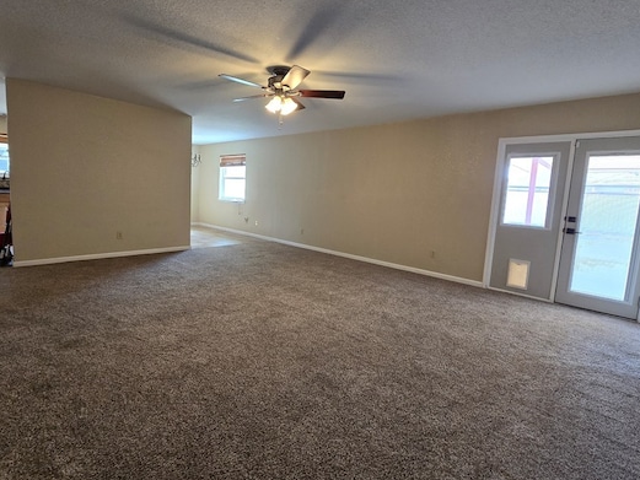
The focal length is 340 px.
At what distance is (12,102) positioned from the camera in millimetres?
4115

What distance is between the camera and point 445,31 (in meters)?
2.55

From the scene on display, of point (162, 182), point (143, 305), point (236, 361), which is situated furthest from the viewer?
point (162, 182)

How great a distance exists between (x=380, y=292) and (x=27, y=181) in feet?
15.9

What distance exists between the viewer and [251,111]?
5291 mm

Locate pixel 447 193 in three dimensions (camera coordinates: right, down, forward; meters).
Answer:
(1.87, -0.70, 5.17)

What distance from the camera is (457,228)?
511 cm

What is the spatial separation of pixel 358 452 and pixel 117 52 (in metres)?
3.74

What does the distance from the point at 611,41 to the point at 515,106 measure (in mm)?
1893

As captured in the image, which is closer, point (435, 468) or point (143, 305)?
point (435, 468)

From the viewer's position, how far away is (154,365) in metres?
2.31

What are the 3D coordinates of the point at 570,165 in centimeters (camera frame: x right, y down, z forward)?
(292, -88, 415)

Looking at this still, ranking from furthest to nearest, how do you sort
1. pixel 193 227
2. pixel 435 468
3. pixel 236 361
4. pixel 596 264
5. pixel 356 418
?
pixel 193 227, pixel 596 264, pixel 236 361, pixel 356 418, pixel 435 468

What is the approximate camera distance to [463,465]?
5.40ft

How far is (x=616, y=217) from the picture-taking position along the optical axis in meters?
3.93

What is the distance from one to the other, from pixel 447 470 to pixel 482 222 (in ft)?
12.7

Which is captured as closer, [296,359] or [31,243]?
[296,359]

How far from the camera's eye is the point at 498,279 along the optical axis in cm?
479

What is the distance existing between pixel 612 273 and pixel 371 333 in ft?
9.75

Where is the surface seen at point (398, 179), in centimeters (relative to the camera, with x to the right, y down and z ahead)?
(128, -100, 572)

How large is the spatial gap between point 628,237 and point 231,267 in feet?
15.9

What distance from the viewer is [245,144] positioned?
830cm

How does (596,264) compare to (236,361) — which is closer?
(236,361)
